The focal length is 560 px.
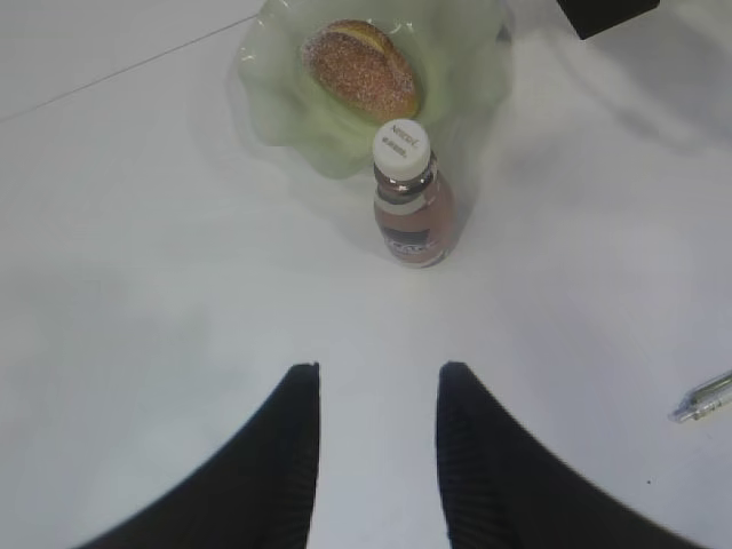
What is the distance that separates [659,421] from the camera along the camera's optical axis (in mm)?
395

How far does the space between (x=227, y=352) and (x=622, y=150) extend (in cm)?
36.0

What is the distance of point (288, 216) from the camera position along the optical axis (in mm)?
490

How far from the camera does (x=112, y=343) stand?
48.5 centimetres

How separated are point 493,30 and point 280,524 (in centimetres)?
45.2

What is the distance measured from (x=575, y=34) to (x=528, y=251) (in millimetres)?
201

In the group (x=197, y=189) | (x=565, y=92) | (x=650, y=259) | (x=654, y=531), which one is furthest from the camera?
(x=197, y=189)

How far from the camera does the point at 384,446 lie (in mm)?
421

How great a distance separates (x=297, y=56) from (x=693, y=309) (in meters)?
0.384

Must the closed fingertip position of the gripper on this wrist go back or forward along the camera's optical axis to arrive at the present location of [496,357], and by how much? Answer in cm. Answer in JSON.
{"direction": "forward", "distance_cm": 30.5}

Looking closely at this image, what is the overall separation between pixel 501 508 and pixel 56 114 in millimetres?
619

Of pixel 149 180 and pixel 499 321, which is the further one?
pixel 149 180

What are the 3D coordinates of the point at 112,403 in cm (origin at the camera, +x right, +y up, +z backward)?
(-21.0, -12.1, -46.9)

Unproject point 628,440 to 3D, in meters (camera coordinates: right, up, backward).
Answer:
(0.182, -0.128, -0.394)

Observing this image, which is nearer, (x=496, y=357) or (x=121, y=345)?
(x=496, y=357)

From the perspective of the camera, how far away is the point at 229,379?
45.7 cm

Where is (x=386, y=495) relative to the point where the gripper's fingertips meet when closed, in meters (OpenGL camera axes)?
(0.012, -0.142, -0.291)

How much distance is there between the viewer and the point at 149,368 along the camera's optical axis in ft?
1.550

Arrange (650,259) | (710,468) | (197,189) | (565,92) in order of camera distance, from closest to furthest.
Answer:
(710,468), (650,259), (565,92), (197,189)

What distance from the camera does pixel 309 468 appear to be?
4.06 inches

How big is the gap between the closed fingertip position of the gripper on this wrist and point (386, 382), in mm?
321

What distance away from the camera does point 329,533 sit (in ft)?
1.350

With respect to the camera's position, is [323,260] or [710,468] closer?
[710,468]

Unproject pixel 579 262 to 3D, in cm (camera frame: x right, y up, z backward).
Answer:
(16.4, -0.5, -43.5)

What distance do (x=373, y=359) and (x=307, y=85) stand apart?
0.254 m

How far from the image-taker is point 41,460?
467 millimetres

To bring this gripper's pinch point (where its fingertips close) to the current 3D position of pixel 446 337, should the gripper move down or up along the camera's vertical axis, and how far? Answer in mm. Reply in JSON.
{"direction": "down", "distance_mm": 31}
